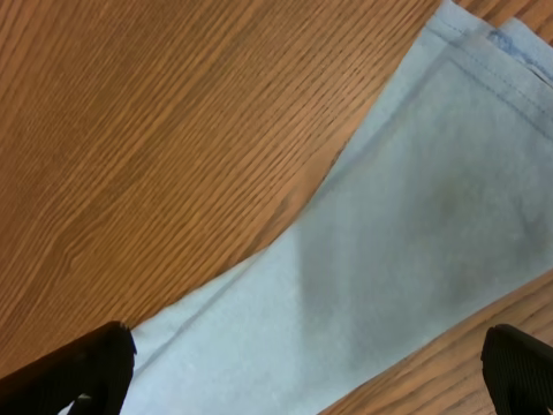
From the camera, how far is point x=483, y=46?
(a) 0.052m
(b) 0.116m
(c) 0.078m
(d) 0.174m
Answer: (d)
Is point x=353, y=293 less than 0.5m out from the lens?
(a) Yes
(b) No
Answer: (a)
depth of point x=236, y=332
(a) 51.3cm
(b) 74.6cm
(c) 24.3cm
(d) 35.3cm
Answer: (c)
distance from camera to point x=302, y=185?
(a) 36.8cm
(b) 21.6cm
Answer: (b)
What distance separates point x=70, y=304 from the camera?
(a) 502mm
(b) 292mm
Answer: (b)
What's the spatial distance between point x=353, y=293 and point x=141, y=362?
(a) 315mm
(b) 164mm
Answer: (b)
